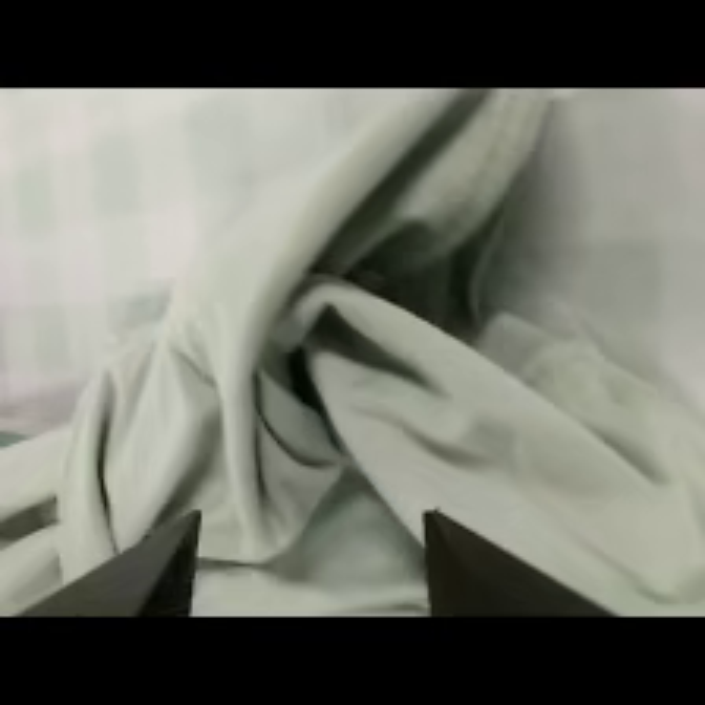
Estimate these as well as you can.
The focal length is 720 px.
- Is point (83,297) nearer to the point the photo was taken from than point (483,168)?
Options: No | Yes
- No
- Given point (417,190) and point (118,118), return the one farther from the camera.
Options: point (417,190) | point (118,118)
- point (118,118)
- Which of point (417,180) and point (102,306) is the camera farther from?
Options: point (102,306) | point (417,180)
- point (102,306)
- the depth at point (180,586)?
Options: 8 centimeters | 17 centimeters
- 17 centimeters
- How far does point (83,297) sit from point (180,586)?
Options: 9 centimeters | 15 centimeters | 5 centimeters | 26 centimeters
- 26 centimeters
